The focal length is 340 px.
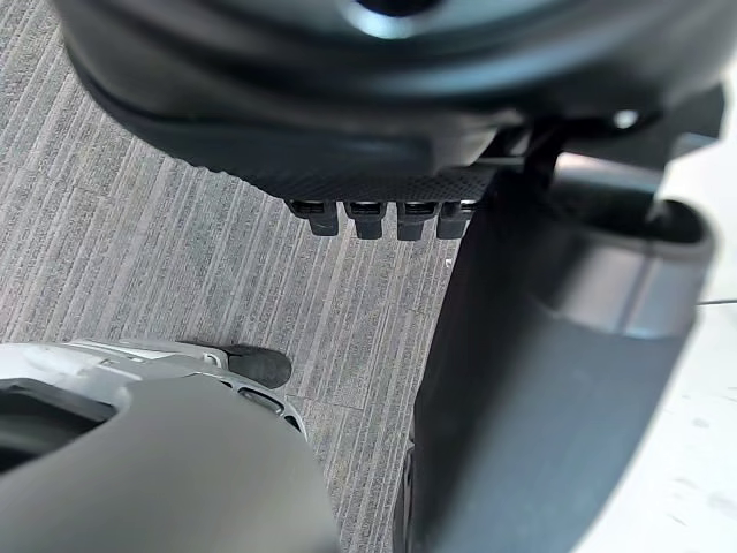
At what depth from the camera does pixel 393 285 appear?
667 millimetres

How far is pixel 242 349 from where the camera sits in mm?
567

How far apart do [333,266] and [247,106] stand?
23.18 inches

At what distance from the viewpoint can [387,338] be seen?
656mm

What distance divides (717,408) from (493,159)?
0.38m

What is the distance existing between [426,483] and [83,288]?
0.64 metres

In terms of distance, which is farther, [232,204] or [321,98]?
[232,204]

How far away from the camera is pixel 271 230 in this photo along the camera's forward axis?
1.957ft

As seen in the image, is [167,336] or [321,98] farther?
[167,336]

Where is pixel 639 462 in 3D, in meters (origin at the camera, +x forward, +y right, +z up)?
(0.339, 0.251, -0.168)

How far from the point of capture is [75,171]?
513mm

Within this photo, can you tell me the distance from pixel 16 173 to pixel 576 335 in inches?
29.01

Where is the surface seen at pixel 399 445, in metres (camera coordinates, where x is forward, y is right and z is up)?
(0.648, 0.025, -0.287)

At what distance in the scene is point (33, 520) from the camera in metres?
0.09

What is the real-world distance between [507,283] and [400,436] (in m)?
0.66

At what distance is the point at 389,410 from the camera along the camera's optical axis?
2.119 feet

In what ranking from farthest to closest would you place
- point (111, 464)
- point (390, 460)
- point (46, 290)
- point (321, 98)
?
point (390, 460), point (46, 290), point (111, 464), point (321, 98)

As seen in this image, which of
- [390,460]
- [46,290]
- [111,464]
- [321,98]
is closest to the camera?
[321,98]

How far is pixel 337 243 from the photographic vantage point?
634 mm

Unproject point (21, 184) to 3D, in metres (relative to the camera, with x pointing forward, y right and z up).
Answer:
(0.487, -0.531, 0.157)

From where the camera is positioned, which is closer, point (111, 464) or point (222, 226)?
point (111, 464)

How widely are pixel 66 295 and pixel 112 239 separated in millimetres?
103

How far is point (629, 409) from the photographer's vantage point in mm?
47
